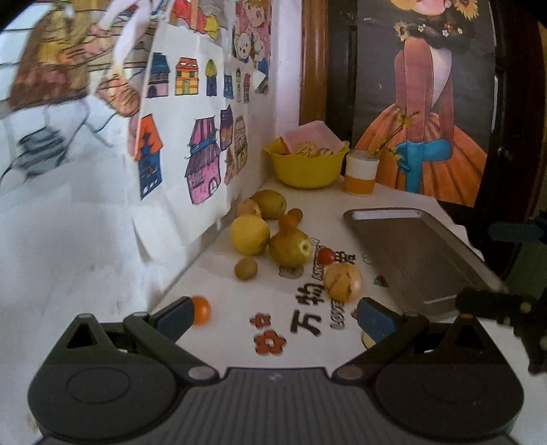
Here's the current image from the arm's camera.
The offset in depth of the point at (472, 142) relative to the point at (236, 343) is 50.0cm.
Ranking the point at (126, 182) and the point at (157, 359) by depth, the farther comes out as the point at (126, 182).
The image puts the point at (168, 213) at a depth of 26.3cm.
